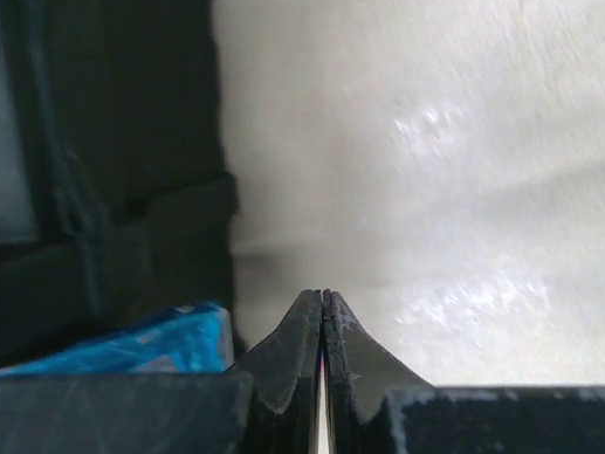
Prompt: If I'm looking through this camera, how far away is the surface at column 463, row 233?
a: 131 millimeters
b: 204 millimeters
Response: b

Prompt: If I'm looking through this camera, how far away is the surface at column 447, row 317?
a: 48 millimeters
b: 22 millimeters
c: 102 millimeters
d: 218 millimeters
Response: d

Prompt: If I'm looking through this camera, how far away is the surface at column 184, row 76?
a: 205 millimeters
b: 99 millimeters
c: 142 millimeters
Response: a

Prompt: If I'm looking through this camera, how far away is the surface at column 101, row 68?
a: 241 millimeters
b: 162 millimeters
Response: b

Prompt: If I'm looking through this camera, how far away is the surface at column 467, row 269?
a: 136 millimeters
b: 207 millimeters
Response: b

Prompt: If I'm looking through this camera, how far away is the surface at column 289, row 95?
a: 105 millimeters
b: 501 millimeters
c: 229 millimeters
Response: c

